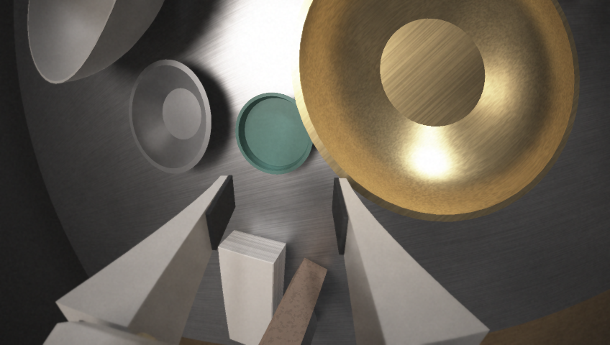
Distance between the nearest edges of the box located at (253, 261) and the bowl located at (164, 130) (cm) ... 6.1
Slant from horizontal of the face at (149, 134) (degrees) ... 46
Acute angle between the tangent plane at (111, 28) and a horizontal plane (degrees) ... 88
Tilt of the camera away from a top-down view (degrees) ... 24
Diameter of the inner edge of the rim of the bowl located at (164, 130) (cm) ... 7.7
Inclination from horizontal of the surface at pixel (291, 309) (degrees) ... 90
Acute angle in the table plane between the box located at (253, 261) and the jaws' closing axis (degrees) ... 86
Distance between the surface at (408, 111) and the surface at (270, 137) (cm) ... 9.2
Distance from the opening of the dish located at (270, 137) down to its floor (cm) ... 0.6
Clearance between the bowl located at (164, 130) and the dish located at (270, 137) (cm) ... 1.7
